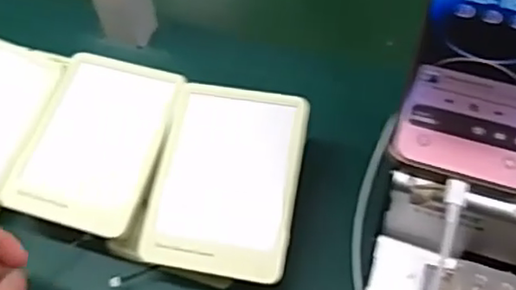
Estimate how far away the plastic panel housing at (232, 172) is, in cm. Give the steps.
Endpoints: (243, 89), (208, 274)
Physical size ~ 13.6 cm
Apparent size = sqrt((243 - 208)**2 + (274 - 89)**2) = 188 px
Focal length ~ 640 px
Depth = focal length * physical size / apparent size = 640 * 13.6 / 188 = 46.3 cm
